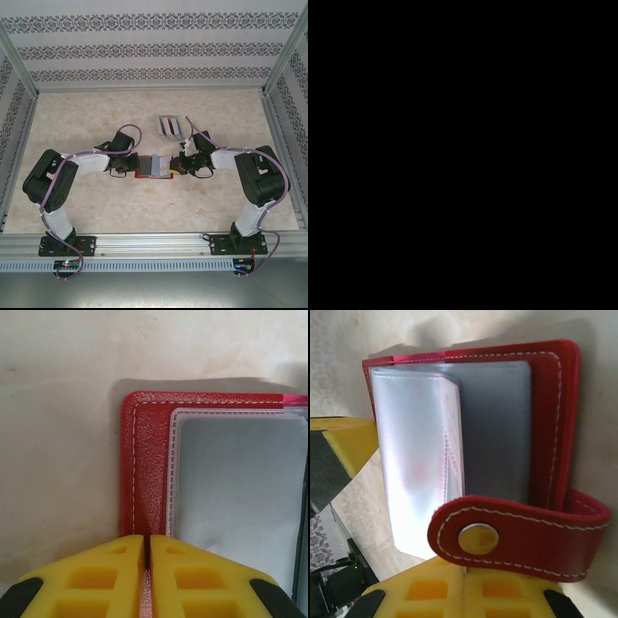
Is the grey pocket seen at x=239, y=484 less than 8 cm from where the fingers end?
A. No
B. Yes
B
